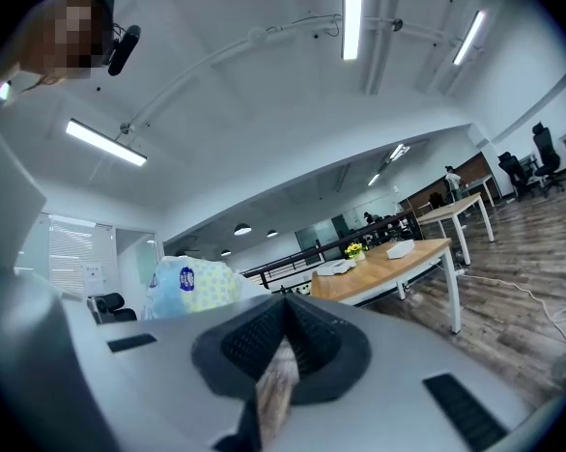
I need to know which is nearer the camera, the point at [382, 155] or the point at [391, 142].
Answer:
point at [391, 142]
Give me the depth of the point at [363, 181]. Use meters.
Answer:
6.50
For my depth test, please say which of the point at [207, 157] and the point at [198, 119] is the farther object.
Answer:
point at [207, 157]
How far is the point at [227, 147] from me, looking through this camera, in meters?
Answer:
2.63
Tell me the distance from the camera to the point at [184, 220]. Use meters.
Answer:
2.68
